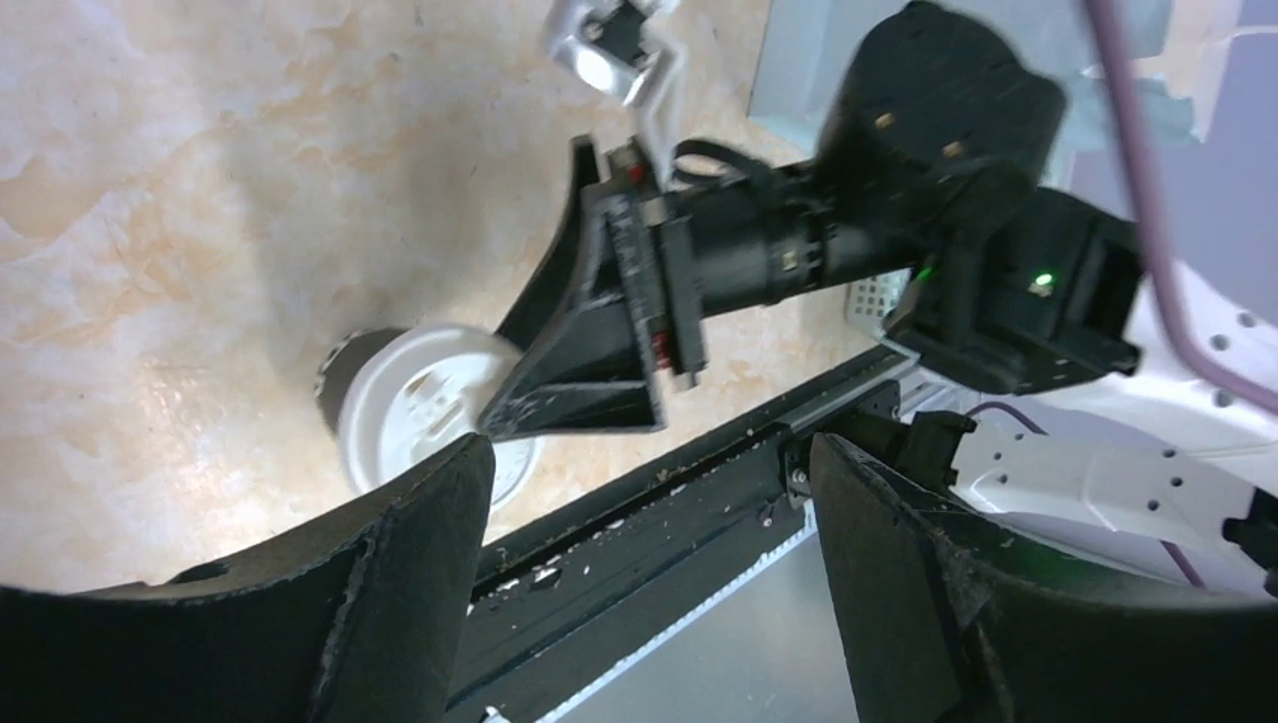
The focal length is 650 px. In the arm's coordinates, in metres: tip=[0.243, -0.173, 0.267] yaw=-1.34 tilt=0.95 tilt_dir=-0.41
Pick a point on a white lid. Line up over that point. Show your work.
White lid: pixel (424, 387)
Going straight down, the gripper lands at: (422, 366)
Offset right in the picture ≈ 0.000 m
Offset up in the picture ≈ -0.008 m
Picture right, in the arm's axes = (cos(yaw), sin(yaw)) = (cos(-1.34), sin(-1.34)) = (0.229, -0.973)
Picture up, in the arm's axes = (-sin(yaw), cos(yaw)) = (0.973, 0.229)
Move = offset right * picture right + offset up * picture up = 0.000 * (0.229, -0.973) + (-0.008) * (0.973, 0.229) = (-0.008, -0.002) m
Goal = tip + move = (0.243, -0.173) + (-0.008, -0.002) = (0.235, -0.175) m
Length of the move = sqrt((-0.008)^2 + (-0.002)^2) = 0.008 m
Lined up already (within 0.02 m)? 0.008 < 0.02, so yes
